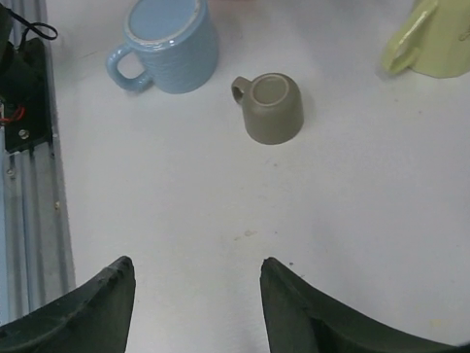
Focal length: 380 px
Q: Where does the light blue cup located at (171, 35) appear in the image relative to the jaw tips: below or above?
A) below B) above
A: B)
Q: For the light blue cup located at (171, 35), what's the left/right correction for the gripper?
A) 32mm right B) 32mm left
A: B)
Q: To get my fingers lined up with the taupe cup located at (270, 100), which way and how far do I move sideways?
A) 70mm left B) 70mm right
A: B)
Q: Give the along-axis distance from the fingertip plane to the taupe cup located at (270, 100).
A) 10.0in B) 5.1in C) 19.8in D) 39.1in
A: A)
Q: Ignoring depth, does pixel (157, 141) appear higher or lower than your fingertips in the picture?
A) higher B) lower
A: A)
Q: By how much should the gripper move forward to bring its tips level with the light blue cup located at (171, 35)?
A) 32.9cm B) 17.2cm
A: A)
